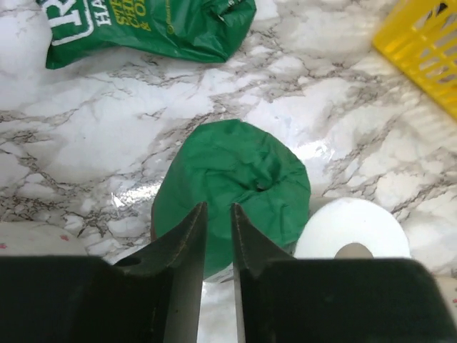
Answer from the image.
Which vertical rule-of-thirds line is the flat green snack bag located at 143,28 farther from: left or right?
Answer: right
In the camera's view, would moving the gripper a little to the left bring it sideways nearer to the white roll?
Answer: no
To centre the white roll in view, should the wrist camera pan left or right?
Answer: right
